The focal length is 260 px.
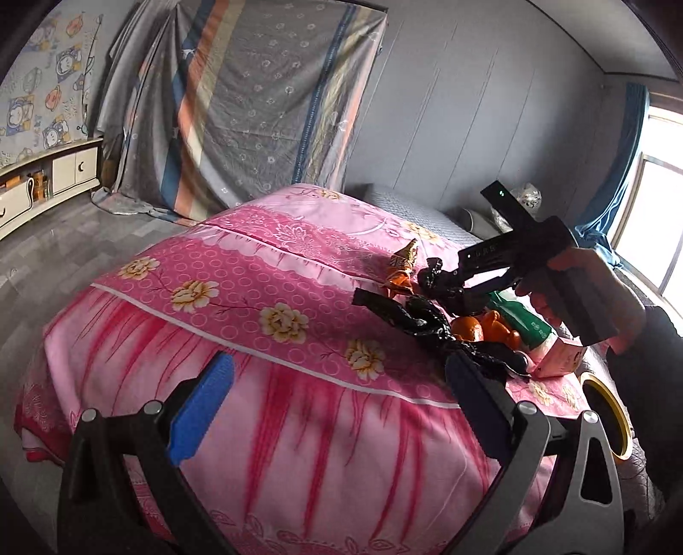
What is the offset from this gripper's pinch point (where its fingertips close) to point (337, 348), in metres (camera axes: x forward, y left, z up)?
(0.100, 0.003, -0.029)

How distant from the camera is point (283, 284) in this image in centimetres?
27.9

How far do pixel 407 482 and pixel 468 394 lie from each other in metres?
0.101

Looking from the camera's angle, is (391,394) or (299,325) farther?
(299,325)

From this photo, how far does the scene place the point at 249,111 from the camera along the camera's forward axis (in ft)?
4.016

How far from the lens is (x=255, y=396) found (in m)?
0.160

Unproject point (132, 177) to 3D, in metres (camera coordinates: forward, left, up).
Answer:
(1.361, 1.523, 0.727)

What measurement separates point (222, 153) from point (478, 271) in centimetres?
157.0

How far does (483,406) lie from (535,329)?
0.319 metres

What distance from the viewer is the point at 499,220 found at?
1723 mm

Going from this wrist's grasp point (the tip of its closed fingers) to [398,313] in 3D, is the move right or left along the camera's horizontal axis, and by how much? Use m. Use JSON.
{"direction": "right", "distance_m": 0.050}

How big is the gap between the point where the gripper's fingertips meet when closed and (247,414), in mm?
83

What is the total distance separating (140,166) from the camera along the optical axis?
1326mm

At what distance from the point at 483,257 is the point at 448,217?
1880 millimetres

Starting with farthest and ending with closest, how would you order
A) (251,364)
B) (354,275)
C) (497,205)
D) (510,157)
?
(510,157)
(354,275)
(497,205)
(251,364)

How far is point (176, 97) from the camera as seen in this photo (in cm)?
112.1

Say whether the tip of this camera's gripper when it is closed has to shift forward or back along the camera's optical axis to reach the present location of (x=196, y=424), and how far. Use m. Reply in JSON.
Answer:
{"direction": "back", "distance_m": 0.061}

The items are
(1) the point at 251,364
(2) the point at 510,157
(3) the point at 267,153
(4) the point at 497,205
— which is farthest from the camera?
(2) the point at 510,157

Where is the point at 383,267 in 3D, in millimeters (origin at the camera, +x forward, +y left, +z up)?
(414, -67, 17)

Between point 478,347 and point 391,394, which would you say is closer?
point 391,394

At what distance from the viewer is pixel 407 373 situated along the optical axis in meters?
0.229

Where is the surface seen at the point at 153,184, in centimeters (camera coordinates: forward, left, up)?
(138.3, 129.9, 64.2)

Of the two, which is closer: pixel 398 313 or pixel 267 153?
pixel 398 313

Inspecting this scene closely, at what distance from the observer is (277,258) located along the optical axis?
32.8cm

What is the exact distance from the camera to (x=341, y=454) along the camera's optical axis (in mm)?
142

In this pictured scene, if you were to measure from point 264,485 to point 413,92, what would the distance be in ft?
7.075

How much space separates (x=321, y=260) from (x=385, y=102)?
1.810 m
